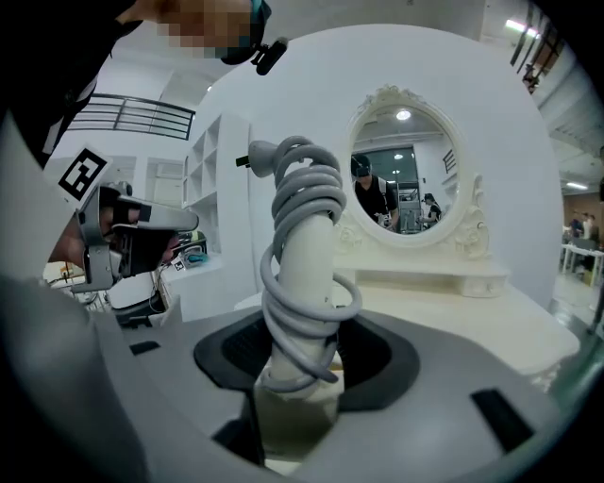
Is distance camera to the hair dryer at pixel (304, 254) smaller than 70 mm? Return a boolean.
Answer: False
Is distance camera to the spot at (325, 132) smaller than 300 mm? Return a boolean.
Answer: False
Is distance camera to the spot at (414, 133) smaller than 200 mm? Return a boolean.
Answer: False
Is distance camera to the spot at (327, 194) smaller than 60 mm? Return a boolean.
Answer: False
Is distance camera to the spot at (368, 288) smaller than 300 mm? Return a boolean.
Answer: False
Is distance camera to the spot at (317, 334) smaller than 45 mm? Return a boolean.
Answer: False
